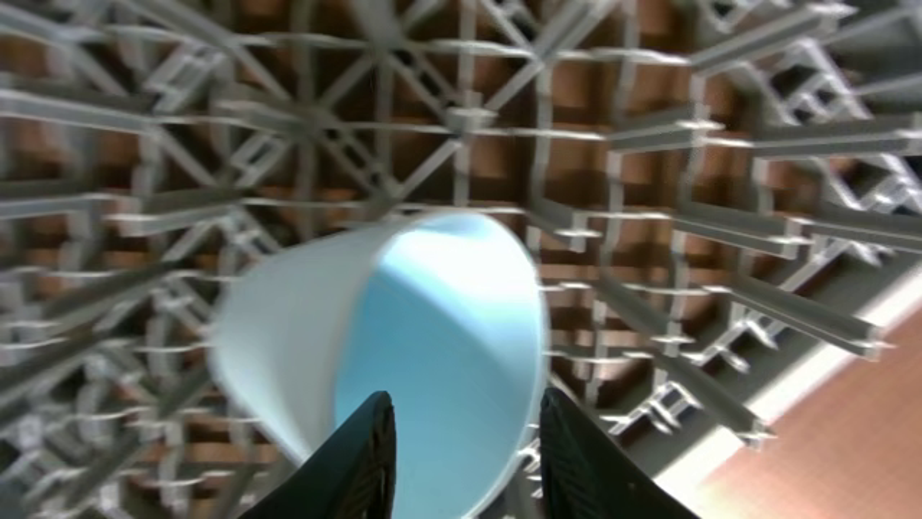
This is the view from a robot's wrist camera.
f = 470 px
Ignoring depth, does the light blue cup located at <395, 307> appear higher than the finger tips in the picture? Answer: yes
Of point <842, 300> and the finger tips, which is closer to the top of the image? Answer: point <842, 300>
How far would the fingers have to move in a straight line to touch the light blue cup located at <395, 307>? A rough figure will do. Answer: around 3 in
